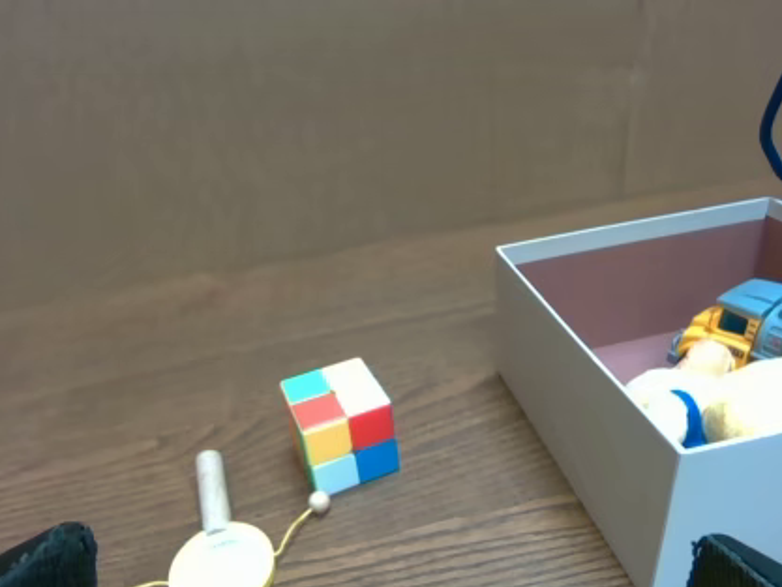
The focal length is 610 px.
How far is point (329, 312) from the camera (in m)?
0.51
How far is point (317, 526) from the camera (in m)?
0.32
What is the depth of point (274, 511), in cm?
33.1
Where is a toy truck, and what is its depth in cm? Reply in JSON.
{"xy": [771, 319], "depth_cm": 32.2}
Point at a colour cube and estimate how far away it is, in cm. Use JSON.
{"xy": [338, 402], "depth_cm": 32.5}
